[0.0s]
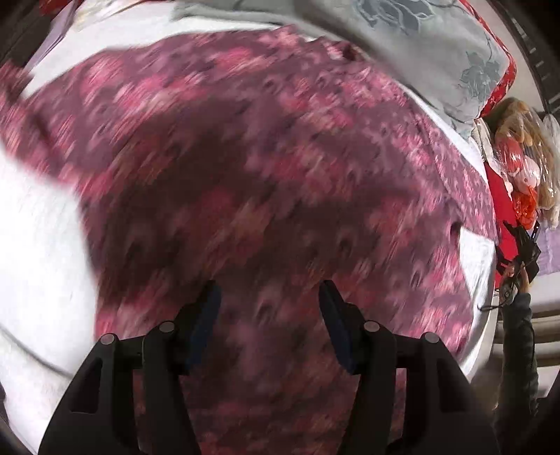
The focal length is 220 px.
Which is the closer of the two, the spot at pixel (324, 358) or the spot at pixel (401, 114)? That's the spot at pixel (324, 358).
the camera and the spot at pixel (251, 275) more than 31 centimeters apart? No
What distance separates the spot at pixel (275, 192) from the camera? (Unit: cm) 15.0 centimeters from the camera.
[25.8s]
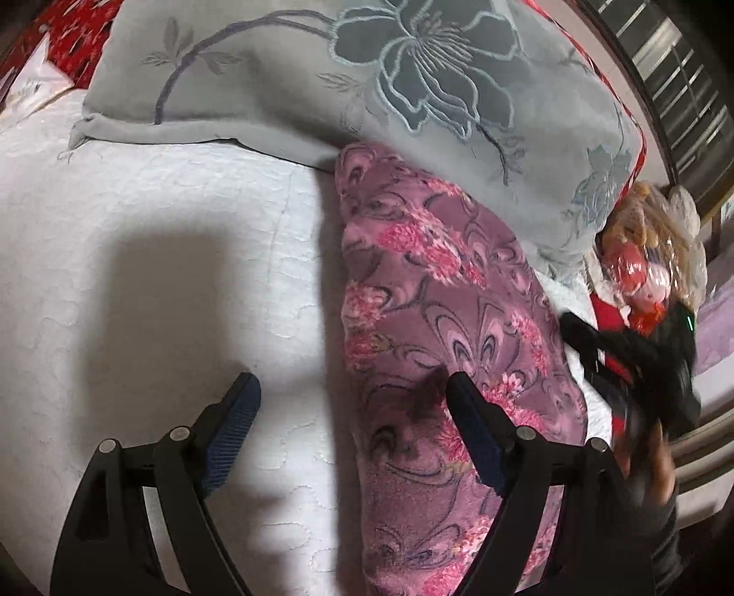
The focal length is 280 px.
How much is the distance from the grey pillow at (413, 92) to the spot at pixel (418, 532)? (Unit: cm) Somewhere around 26.0 centimeters.
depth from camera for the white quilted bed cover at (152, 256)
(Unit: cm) Somewhere near 12.5 centimeters.
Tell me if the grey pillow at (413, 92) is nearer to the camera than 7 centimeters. No
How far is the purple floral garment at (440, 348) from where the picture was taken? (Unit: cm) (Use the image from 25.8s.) Depth: 11.6 centimeters.
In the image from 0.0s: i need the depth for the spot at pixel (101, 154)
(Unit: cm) The spot at pixel (101, 154) sits about 12.3 centimeters away.
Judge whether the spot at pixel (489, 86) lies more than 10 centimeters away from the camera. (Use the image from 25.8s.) Yes
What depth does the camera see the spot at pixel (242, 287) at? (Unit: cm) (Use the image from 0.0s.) 13.2 centimeters.
